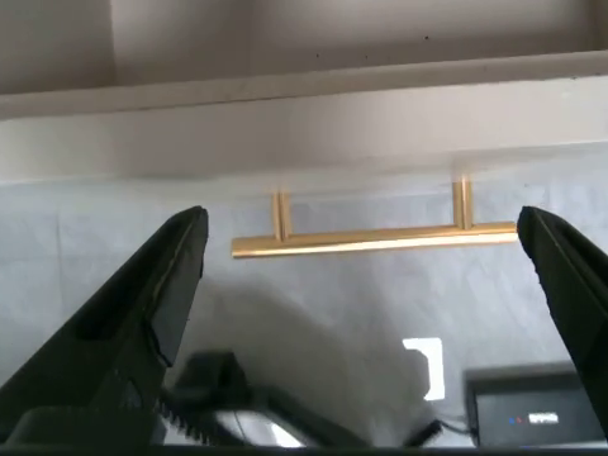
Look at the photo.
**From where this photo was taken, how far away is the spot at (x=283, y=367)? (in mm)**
765 millimetres

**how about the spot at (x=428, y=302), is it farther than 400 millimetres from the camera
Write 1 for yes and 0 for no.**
1

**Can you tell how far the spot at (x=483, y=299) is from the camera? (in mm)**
724 millimetres

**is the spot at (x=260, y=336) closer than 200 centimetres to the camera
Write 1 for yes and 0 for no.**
1

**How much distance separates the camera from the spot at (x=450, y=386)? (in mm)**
730 millimetres

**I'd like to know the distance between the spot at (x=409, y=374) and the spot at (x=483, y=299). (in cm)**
19.1 centimetres

